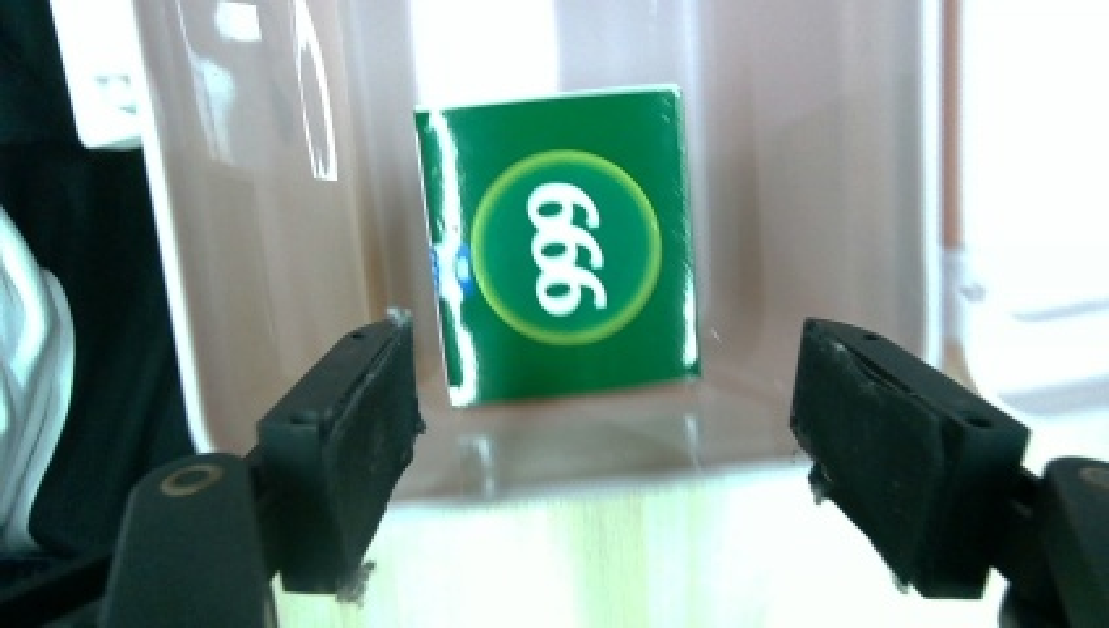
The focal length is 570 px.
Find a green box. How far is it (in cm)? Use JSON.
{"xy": [555, 189], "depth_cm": 16.5}
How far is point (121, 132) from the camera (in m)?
0.129
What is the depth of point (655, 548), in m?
0.264
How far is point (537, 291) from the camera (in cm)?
16.7
